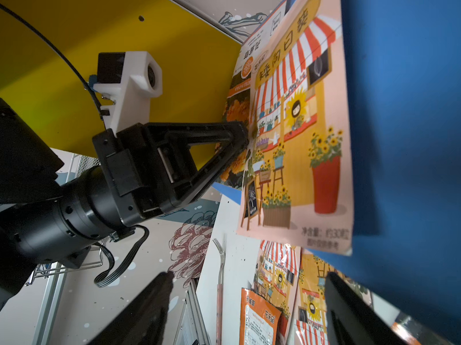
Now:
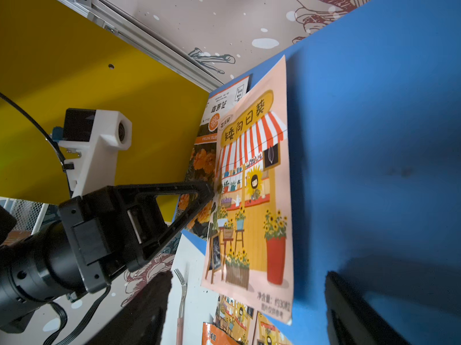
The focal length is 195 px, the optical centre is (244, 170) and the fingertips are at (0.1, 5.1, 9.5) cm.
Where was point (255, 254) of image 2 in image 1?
[298, 188]
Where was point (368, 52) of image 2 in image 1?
out of view
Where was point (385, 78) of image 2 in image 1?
out of view
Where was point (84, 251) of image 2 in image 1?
[117, 182]
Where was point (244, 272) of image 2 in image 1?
[285, 211]
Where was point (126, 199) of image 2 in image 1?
[157, 137]
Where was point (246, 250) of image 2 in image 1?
[286, 187]
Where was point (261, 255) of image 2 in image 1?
[306, 187]
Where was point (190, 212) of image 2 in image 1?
[223, 155]
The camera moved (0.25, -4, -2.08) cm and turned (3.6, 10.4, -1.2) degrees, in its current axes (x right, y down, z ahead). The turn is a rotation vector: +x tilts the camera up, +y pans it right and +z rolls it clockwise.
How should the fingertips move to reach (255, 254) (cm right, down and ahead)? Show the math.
Same point in image 1: (298, 188)
Lens distortion: small
With the camera's turn undone = (298, 188) rotated by (-3.6, -10.4, 1.2) degrees = (261, 200)
Parallax in y = 200 - 254 = -54 px
Pixels from centre = 200 - 170 = 30 px
Depth = (focal length · move down - pixels from centre · move ahead) / parallax = (195 · (-4) - 30 · (-2.08)) / (-54) = (-780 - (-62.4)) / (-54) = -717.6 / (-54) = 13.3 cm
Right of the camera ≈ 0.7 cm
Down from the camera ≈ 5.4 cm
From the fingertips = (right, down, depth) - fingertips = (0.7, 5.4, 13.3) - (0.1, 5.1, 9.5) = (0.6, 0.3, 3.8) cm
If I closed now, would that point be between the fingertips? no
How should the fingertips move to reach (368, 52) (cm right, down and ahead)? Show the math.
Same point in image 1: out of view, so can't triangulate
Estimated depth ≈ 11.7 cm
Right of the camera ≈ 7.4 cm
Down from the camera ≈ -6.6 cm
From the fingertips = (right, down, depth) - fingertips = (7.4, -6.6, 11.7) - (0.1, 5.1, 9.5) = (7.3, -11.7, 2.2) cm
If I closed now, would that point be between the fingertips? no
